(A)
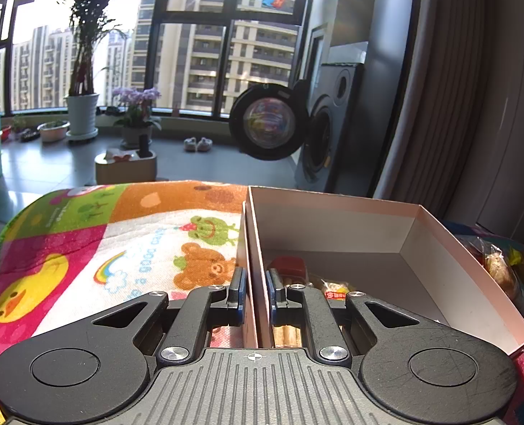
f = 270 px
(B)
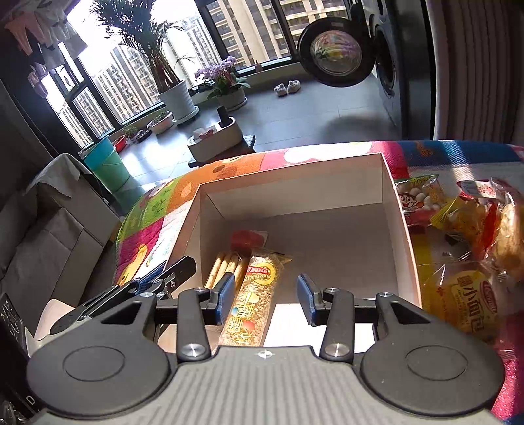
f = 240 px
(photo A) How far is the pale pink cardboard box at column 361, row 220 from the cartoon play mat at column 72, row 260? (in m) 0.33 meters
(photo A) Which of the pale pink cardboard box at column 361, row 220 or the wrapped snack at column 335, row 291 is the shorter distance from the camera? the wrapped snack
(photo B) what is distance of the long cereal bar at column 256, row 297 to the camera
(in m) 0.21 meters
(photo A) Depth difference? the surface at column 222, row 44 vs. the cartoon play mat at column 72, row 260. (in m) 1.82 meters
